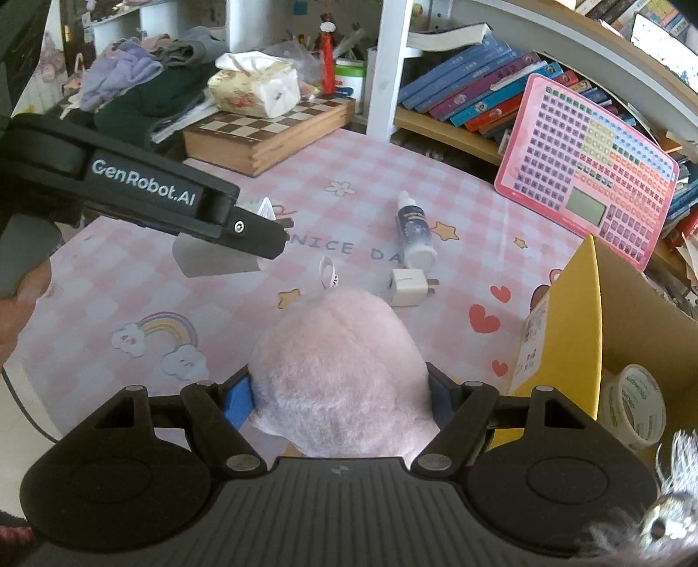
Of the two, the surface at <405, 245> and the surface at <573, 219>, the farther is the surface at <573, 219>.
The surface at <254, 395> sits 11.1 centimetres from the camera.
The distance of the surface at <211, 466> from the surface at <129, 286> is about 29.0 centimetres.
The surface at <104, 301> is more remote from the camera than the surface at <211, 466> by 20.7 centimetres.
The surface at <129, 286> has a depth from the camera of 27.8 centimetres.
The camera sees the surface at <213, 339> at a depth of 25.3 centimetres.
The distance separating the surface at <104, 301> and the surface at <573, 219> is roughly 64.1 centimetres.
